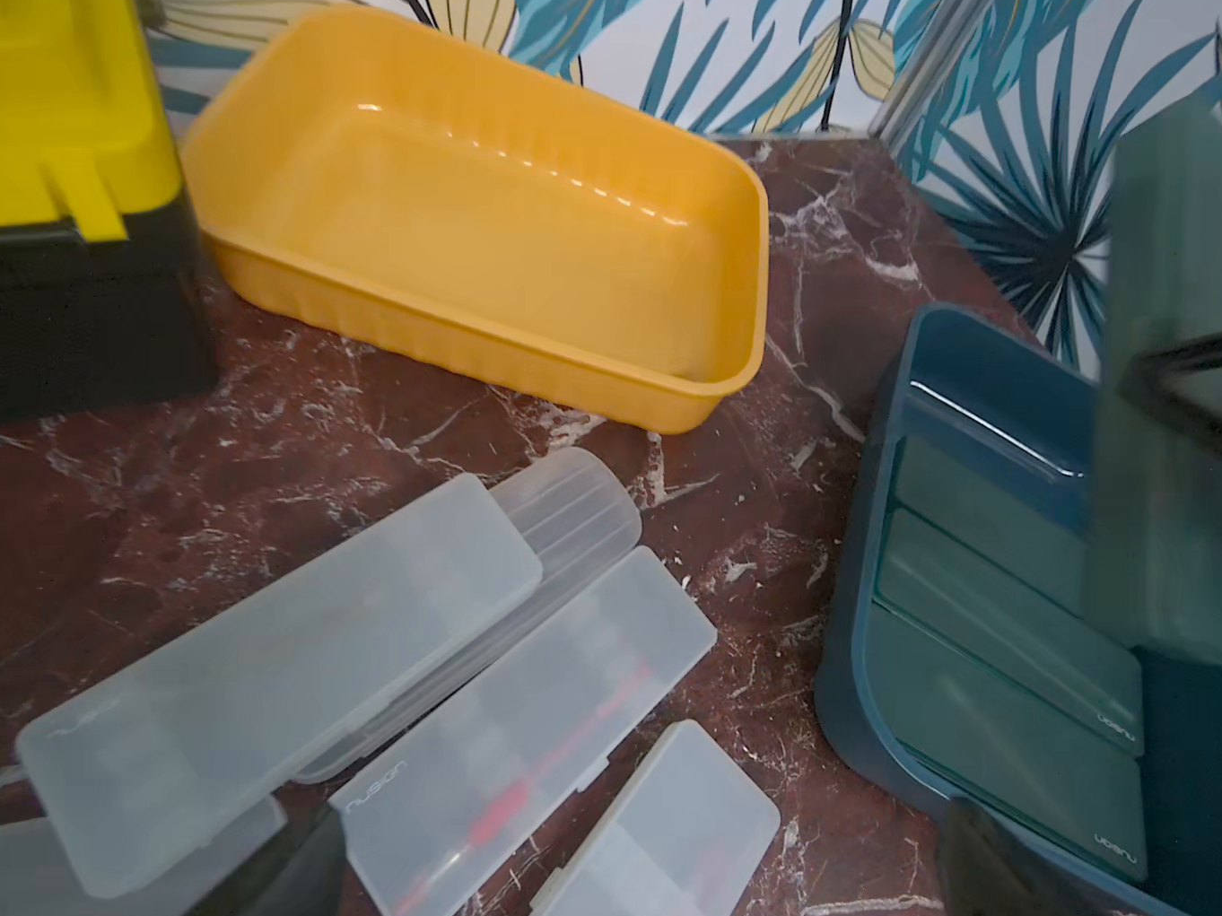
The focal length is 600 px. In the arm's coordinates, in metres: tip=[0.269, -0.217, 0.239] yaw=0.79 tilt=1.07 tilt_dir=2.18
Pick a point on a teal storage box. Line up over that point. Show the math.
Teal storage box: pixel (851, 674)
Going straight down, the gripper lands at: (486, 869)
Offset right in the image ~ 0.162 m
Offset up in the image ~ 0.078 m
Image right, in the arm's axes = (cos(yaw), sin(yaw)) = (cos(0.79), sin(0.79)) = (0.704, 0.710)
Image up, in the arm's axes = (-sin(yaw), cos(yaw)) = (-0.710, 0.704)
Move = offset right * image right + offset up * image up = 0.162 * (0.704, 0.710) + 0.078 * (-0.710, 0.704) = (0.059, 0.170) m
New position = tip + move = (0.269, -0.217) + (0.059, 0.170) = (0.328, -0.047) m
Distance to move = sqrt(0.059**2 + 0.170**2) = 0.180 m
Lined up already (within 0.02 m)? 0.180 >= 0.02, so no
